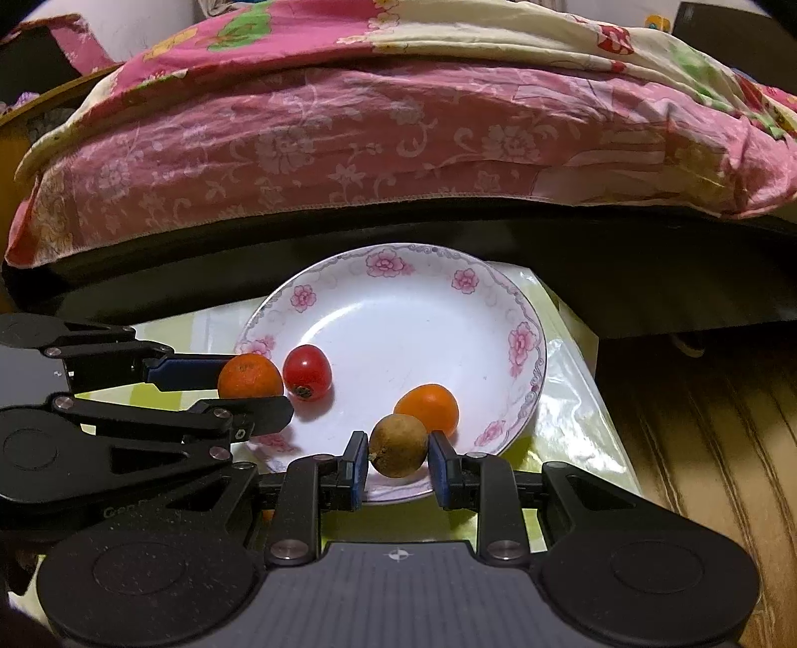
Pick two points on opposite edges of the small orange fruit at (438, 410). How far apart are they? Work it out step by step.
Real size ≈ 2.9 cm
Edges: (406, 392), (458, 422)
Size in pixels = √((458 - 406)² + (422 - 392)²) = 60 px
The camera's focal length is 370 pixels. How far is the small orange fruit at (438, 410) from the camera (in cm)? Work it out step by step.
Depth = focal length × real size / size in pixels = 370 × 2.9 / 60 = 17.9 cm
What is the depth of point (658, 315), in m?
0.337
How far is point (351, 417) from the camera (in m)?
0.207
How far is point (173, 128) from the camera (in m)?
0.215
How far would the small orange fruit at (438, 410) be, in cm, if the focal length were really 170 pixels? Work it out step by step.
Depth = focal length × real size / size in pixels = 170 × 2.9 / 60 = 8.2 cm
